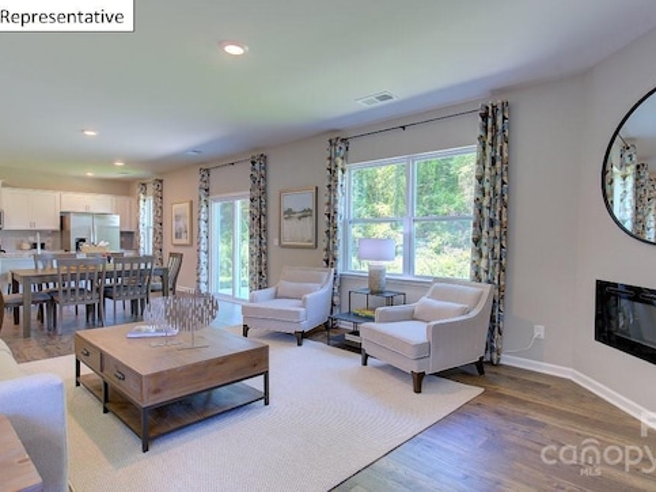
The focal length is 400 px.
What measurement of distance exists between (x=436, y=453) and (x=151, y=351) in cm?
192

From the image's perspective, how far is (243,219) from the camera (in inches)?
281

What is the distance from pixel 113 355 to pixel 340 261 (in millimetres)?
3070

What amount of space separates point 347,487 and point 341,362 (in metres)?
1.86

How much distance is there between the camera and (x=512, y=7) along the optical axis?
7.76ft

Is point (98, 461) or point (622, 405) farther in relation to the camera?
point (622, 405)

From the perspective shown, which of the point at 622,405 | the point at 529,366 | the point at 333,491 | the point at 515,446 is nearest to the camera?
the point at 333,491

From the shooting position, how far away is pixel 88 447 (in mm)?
2352

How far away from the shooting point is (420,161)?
14.8 ft

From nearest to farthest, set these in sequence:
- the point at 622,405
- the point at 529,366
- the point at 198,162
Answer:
the point at 622,405, the point at 529,366, the point at 198,162

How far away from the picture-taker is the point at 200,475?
2.08 metres

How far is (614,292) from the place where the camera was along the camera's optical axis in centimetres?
293

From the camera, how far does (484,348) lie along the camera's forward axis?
350 centimetres

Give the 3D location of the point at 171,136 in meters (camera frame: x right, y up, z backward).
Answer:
(-2.19, 1.54, -5.71)

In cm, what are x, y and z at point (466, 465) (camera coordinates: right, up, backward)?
(76, -120, -213)

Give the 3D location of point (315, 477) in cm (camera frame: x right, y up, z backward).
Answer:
(-6, -118, -204)

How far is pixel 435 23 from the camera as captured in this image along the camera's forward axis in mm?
2588

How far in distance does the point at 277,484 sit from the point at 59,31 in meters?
3.14

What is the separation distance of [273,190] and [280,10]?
3820 millimetres

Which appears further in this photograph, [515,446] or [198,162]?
[198,162]

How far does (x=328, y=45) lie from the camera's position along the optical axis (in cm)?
292

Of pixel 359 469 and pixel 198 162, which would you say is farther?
pixel 198 162

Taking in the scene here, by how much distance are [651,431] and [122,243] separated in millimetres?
10653
